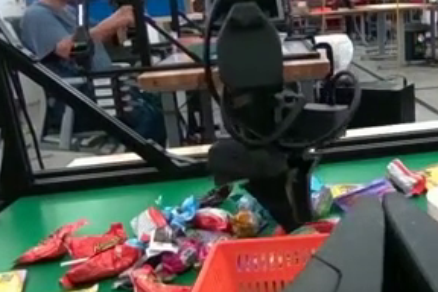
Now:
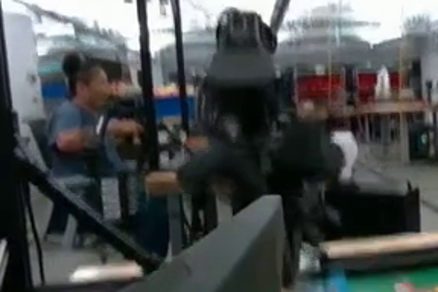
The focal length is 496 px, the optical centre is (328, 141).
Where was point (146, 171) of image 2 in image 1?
[139, 70]
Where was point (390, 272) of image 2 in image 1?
[384, 156]
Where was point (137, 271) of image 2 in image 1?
[137, 159]
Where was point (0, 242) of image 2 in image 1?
out of view
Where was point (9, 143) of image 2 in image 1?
out of view
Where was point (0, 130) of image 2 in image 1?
out of view
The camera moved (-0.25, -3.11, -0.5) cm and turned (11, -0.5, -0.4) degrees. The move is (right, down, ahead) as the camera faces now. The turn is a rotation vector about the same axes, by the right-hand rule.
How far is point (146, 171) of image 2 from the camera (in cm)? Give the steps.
In image 1: (139, 70)
Lens distortion: small
Without the rotation = (139, 70) rotated by (-11, 0.5, 0.4) degrees = (146, 165)
Shift in y = 165 - 171 = -6 px, too small to triangulate
Depth by eye ≈ 217.1 cm
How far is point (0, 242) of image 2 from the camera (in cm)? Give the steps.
In image 1: out of view, so can't triangulate
Depth by eye ≈ 69.5 cm
